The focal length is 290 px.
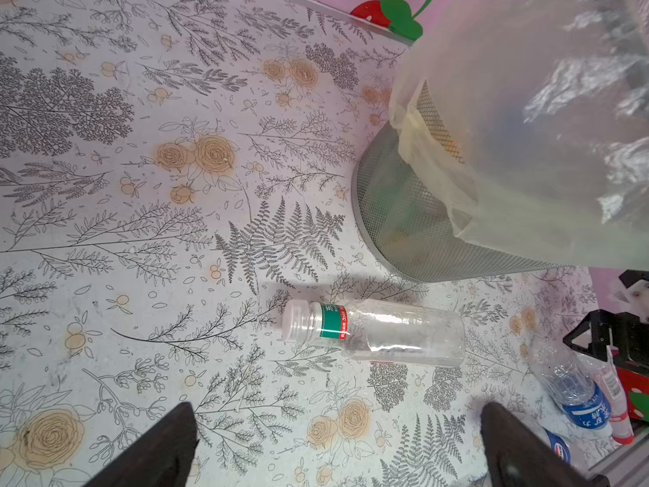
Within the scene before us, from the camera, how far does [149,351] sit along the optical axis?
0.870 ft

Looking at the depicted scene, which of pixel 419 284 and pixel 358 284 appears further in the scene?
pixel 419 284

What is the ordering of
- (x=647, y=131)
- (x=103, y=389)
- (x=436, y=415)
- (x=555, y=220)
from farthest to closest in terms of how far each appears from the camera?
1. (x=436, y=415)
2. (x=103, y=389)
3. (x=555, y=220)
4. (x=647, y=131)

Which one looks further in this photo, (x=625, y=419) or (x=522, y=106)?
(x=625, y=419)

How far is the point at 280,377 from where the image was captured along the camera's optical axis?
0.299 meters

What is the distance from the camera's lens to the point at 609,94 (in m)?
0.119

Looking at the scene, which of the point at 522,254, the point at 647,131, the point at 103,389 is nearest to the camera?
the point at 647,131

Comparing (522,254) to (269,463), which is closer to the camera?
(522,254)

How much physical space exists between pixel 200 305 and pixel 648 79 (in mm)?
329

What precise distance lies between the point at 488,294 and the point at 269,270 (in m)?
0.336

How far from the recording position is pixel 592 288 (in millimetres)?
547

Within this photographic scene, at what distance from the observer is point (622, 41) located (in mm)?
116

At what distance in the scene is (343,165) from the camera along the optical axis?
386 mm

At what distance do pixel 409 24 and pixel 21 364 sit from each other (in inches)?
25.08

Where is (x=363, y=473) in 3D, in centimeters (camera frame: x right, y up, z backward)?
(4.3, -23.0, -30.7)

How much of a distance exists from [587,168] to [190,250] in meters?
0.305

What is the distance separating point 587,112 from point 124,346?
345mm

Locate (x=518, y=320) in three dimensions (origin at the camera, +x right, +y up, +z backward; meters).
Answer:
(0.311, -0.116, -0.447)

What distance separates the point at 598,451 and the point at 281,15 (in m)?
0.799

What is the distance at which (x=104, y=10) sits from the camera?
318 millimetres

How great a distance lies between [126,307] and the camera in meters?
0.267

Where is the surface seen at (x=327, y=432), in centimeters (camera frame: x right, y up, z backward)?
(0.4, -18.4, -30.3)

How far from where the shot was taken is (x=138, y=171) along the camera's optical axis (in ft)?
0.968
